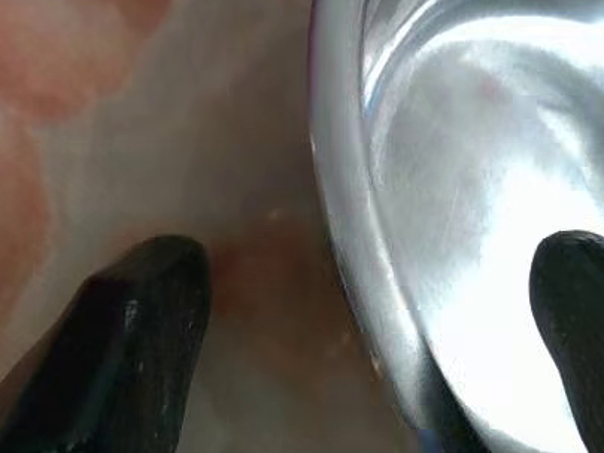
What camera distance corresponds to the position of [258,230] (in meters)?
0.12

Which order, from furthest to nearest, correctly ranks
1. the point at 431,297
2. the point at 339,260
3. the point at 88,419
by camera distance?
1. the point at 431,297
2. the point at 339,260
3. the point at 88,419

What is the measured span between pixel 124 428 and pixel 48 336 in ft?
0.05

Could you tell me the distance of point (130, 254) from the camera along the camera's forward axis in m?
0.09

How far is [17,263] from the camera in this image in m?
0.10

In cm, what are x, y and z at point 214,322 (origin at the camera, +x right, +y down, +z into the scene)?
(-1.6, 1.7, 11.0)

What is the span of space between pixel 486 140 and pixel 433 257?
0.04m

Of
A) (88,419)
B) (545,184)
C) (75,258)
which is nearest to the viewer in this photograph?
(88,419)

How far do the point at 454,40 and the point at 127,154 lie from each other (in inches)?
3.22

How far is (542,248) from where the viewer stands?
0.10 metres

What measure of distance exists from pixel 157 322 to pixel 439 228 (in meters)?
0.08

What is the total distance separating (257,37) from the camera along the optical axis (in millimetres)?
133

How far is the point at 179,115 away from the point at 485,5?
0.08 metres

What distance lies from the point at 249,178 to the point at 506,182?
64 mm

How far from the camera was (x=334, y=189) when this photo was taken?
7.9 cm

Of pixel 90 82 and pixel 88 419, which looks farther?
pixel 90 82

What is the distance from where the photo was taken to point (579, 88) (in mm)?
159

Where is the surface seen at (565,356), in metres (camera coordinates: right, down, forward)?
(0.040, 0.020, 0.091)

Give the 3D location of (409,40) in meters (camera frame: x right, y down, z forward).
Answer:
(0.025, -0.042, 0.137)

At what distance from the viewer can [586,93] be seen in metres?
0.16

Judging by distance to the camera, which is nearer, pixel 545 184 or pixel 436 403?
pixel 436 403

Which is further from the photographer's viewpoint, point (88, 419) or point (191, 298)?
point (191, 298)

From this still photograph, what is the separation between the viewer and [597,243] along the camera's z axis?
0.290 ft
